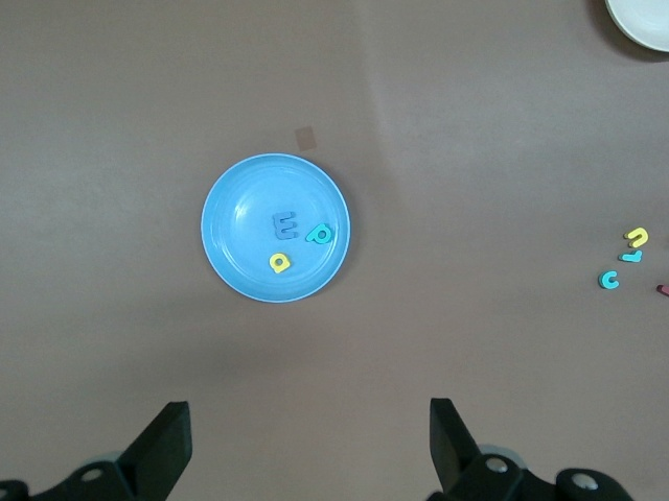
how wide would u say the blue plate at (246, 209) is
19.8 centimeters

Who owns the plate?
Can't tell from the photo.

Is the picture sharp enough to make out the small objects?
Yes, the small pieces are reasonably clear.

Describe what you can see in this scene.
A round plate holding three small letter-shaped pieces sits on a plain greyish-brown surface, with a few more colourful pieces lying off to the right. Part of a white dish shows in the top right corner. Two black gripper parts reach in from the bottom edge.

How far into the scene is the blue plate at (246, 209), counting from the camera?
55.4 centimeters

